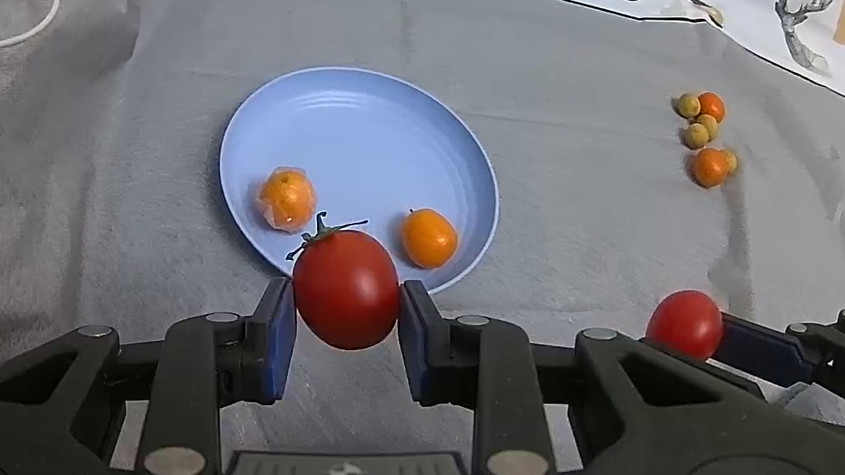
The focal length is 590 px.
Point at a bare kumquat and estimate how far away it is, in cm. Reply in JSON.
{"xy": [427, 238], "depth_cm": 36.8}
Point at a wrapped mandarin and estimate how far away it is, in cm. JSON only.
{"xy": [286, 199], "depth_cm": 35.3}
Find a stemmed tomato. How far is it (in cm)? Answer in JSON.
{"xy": [345, 291], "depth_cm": 13.4}
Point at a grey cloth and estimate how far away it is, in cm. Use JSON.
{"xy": [53, 177], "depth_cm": 31.2}
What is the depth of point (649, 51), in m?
0.604
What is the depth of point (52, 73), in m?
0.300
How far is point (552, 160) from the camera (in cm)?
47.3
